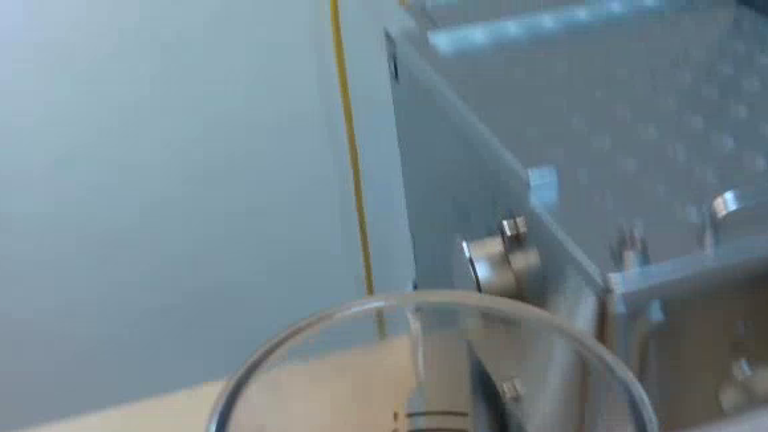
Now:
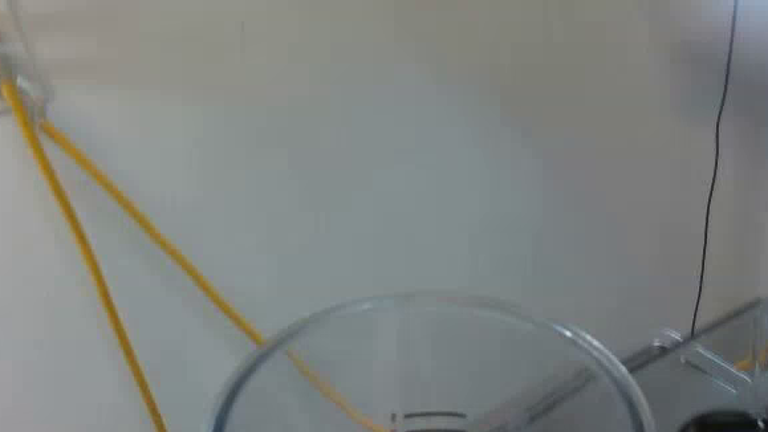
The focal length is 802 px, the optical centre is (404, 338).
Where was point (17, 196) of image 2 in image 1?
out of view
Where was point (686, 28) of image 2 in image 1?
out of view
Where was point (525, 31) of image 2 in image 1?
out of view
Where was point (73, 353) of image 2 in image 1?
[300, 59]
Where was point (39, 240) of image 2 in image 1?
out of view
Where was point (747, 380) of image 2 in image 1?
out of view
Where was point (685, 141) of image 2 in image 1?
out of view
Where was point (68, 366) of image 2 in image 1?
[294, 70]
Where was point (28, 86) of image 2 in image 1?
out of view
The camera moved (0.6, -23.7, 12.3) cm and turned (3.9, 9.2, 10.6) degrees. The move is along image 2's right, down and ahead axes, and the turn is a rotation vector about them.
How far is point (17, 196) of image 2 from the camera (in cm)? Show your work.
In image 1: out of view, so can't triangulate
Depth ~ 74.8 cm
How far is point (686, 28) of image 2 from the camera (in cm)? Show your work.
In image 1: out of view, so can't triangulate
Depth ~ 89.5 cm
